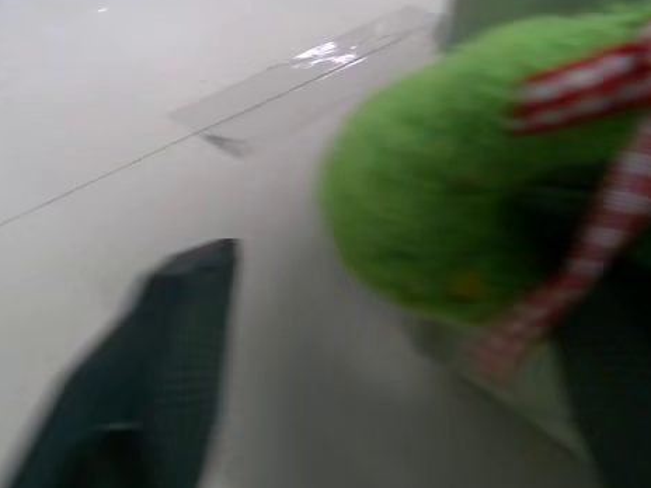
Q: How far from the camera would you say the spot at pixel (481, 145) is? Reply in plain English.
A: Close to 71 mm.
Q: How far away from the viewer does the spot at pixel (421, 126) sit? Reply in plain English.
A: I'd estimate 75 mm.
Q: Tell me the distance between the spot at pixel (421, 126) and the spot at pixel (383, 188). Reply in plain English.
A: Around 10 mm.
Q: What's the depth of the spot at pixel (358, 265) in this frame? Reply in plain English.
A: Roughly 87 mm.
